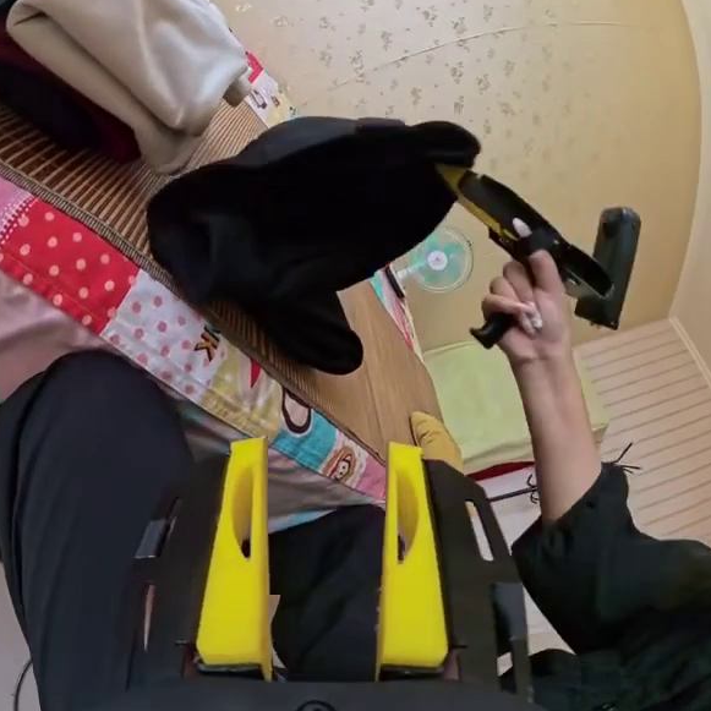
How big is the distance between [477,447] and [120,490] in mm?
2500

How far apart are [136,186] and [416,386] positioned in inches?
49.39

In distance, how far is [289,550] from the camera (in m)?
0.560

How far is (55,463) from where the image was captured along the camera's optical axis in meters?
0.176

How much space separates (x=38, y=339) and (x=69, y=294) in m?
0.055

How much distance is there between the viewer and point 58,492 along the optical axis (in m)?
0.164

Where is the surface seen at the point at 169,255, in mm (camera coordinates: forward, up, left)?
(290, 100, 166)

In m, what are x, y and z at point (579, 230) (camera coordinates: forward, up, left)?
(2.144, 0.966, -1.553)

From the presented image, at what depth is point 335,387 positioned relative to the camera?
0.600 m

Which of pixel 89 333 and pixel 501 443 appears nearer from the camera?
pixel 89 333

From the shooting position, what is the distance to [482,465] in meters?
2.469

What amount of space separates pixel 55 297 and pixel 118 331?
0.205 feet

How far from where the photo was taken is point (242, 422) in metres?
0.379

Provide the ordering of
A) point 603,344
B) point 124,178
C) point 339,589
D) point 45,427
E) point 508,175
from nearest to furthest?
point 45,427
point 124,178
point 339,589
point 508,175
point 603,344

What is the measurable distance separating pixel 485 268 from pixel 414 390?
4.704ft

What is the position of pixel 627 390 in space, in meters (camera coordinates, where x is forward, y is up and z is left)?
(2.568, -0.155, -2.426)

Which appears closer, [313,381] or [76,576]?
[76,576]

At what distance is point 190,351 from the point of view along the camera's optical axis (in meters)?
0.317

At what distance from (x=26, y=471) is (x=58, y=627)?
11.4cm

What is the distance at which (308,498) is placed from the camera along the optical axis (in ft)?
1.822

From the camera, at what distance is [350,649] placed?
378 millimetres

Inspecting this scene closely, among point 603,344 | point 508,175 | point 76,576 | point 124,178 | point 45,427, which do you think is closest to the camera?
point 76,576
